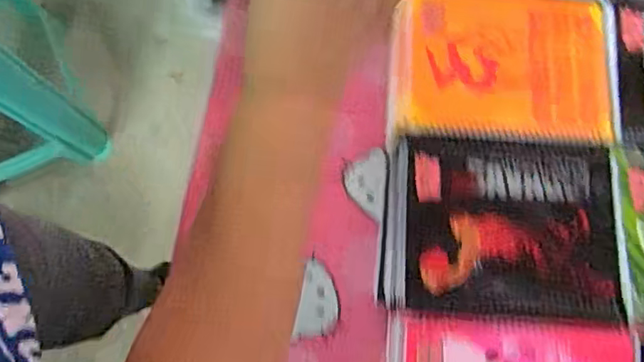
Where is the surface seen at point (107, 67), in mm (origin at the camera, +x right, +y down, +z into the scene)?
(-523, -279, 1372)

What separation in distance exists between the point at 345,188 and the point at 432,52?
0.172 m

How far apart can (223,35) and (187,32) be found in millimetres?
88

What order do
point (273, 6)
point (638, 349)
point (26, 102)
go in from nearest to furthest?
point (273, 6), point (638, 349), point (26, 102)

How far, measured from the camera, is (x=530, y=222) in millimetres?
510

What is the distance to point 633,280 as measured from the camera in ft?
1.624

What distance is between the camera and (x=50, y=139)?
116.8cm

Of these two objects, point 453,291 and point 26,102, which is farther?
point 26,102

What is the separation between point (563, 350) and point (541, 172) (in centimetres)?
16.1

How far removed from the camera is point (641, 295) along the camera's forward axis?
49.3 cm

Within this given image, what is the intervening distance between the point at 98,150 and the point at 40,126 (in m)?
0.189

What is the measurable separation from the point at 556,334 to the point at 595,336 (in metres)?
0.035

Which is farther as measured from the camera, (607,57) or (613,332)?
(607,57)

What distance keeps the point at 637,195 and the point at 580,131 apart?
0.078m

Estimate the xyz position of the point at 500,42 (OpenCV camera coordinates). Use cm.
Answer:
(18.1, -14.0, 55.0)

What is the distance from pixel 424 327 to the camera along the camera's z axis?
0.495m

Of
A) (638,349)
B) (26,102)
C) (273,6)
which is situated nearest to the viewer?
(273,6)

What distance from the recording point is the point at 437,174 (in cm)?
52.5

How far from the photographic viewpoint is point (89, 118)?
1342mm

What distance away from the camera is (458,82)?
0.545 m

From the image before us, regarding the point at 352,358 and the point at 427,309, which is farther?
the point at 352,358

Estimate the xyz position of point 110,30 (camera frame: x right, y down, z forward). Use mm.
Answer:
(-519, -373, 1375)

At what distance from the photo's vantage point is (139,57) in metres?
1.376
